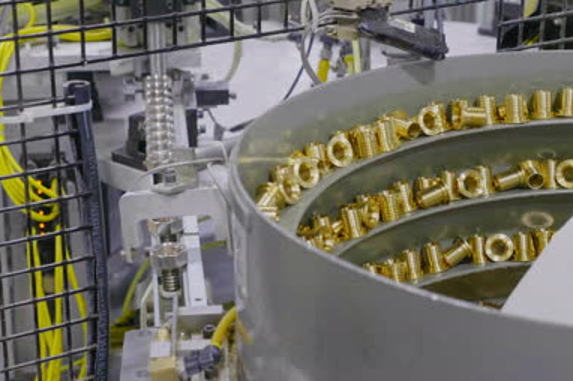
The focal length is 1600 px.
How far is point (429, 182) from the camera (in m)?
1.34
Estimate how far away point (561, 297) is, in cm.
107.8
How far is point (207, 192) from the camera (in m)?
1.21
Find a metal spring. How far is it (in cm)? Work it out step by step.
Location: (159, 120)
Edge pixels: (159, 75), (159, 165)
Span in pixels = 165 − 75 = 90 px
Real span ≈ 7.4 cm
Distance from the camera = focal length × real span / span in pixels = 1600 × 7.4 / 90 = 131.6 cm
